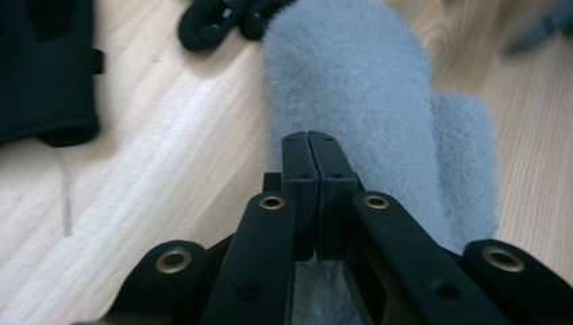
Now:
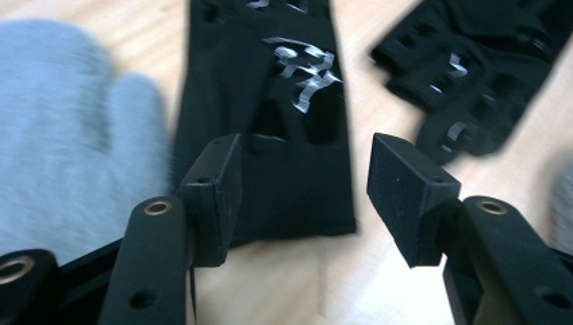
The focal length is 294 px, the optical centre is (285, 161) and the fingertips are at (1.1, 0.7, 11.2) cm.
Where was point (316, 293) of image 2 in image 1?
[62, 211]
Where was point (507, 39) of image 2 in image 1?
out of view
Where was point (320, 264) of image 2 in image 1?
[65, 178]
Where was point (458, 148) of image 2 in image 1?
[229, 26]
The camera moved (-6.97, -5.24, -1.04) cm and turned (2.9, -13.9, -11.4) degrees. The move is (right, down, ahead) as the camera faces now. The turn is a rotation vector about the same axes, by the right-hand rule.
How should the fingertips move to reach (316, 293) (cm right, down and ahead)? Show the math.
Same point in image 1: (62, 211)
Lens distortion: small
Corrected for the turn = (62, 211) rotated by (-2.9, 13.9, 11.4) degrees = (151, 186)
Parallax in x = 151 - 316 = -165 px
Pixels from centre = 151 - 285 = -134 px
Depth = (focal length × move right - pixels from centre × move ahead) / parallax = (294 × (-6.97) - (-134) × (-1.04)) / (-165) = (-2049.18 - 139.36) / (-165) = -2188.54 / (-165) = 13.3 cm
Right of the camera = (x - centre x) × depth / focal length = (316 - 285) × 13.3 / 294 = 1.4 cm
Down from the camera = (y - centre y) × depth / focal length = (293 - 161) × 13.3 / 294 = 6.0 cm
From the fingertips = (right, down, depth) - fingertips = (1.4, 6.0, 13.3) - (1.1, 0.7, 11.2) = (0.3, 5.3, 2.1) cm
Between the fingers? no
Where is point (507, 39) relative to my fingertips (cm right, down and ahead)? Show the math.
Same point in image 1: out of view, so can't triangulate
Estimated depth ≈ 17.8 cm
Right of the camera ≈ 13.6 cm
Down from the camera ≈ -7.5 cm
From the fingertips = (right, down, depth) - fingertips = (13.6, -7.5, 17.8) - (1.1, 0.7, 11.2) = (12.5, -8.2, 6.6) cm
Between the fingers? no
